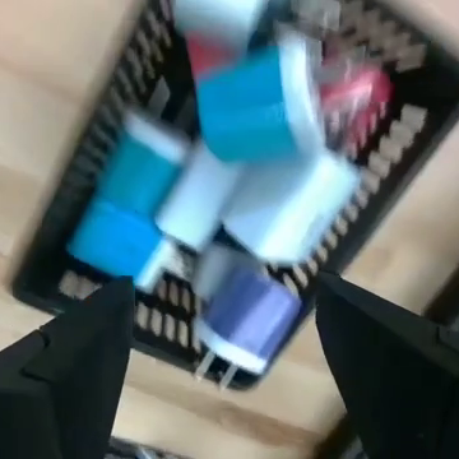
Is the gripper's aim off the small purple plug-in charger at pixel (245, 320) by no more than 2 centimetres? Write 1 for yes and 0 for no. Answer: 0
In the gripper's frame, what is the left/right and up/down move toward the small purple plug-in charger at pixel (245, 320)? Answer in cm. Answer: It's 1.0 centimetres right and 3.7 centimetres down.
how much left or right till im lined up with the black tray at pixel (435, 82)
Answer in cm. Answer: My estimate is 7.3 centimetres right.
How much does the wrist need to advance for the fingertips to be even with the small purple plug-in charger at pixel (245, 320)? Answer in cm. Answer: Something like 4.6 centimetres.
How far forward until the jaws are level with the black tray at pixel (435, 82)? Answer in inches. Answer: Approx. 2.2 inches.
